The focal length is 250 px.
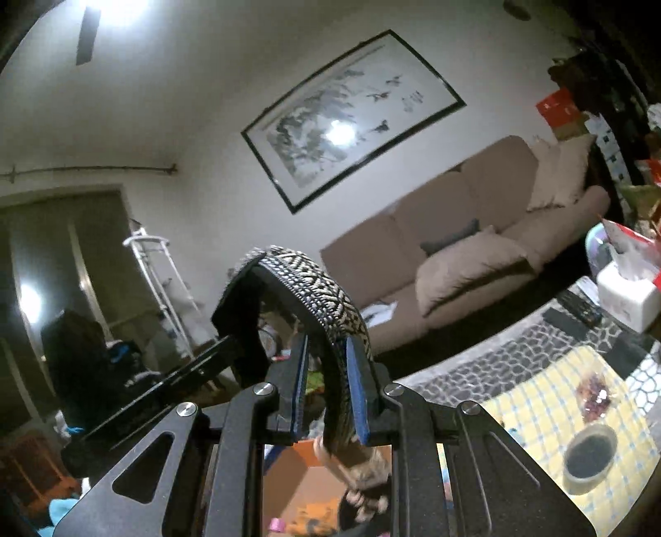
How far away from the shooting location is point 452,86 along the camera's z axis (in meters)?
1.40

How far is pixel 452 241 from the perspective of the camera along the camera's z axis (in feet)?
4.11

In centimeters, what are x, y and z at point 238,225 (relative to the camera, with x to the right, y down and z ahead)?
(-79.7, -44.9, 224.4)

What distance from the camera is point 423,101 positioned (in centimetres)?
151.9

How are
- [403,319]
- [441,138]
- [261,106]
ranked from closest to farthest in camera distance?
[403,319] < [441,138] < [261,106]

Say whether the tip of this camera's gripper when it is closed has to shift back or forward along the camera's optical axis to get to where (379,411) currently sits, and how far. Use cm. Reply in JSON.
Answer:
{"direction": "back", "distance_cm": 5.7}

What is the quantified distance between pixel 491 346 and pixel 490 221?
1120 mm

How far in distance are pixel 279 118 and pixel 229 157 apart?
2.019ft

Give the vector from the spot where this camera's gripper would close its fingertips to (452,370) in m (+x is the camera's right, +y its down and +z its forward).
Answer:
(0.333, 0.216, 0.437)

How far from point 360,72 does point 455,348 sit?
211.4cm

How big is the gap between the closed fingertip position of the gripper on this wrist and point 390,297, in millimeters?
1461

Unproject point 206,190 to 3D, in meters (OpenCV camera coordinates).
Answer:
(-1.195, -0.843, 2.274)

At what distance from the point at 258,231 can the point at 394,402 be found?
2245 millimetres

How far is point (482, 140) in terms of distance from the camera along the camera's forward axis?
144.2cm

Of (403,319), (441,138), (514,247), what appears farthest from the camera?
(441,138)

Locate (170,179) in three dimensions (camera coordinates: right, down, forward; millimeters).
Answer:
(-1671, -1021, 2250)

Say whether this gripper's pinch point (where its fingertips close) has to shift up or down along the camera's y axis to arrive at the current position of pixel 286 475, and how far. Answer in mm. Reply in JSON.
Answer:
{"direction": "down", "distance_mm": 422}

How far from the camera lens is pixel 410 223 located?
159.1 centimetres

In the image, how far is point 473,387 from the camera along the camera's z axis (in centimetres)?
46.1

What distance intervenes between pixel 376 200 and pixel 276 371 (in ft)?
6.14

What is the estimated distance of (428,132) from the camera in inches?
62.06

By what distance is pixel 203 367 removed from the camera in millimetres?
156

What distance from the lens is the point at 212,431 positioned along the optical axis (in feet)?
0.21

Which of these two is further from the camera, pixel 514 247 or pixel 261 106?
pixel 261 106

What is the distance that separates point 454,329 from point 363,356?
110.7cm

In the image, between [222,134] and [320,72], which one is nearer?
[320,72]

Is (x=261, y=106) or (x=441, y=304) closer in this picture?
(x=441, y=304)
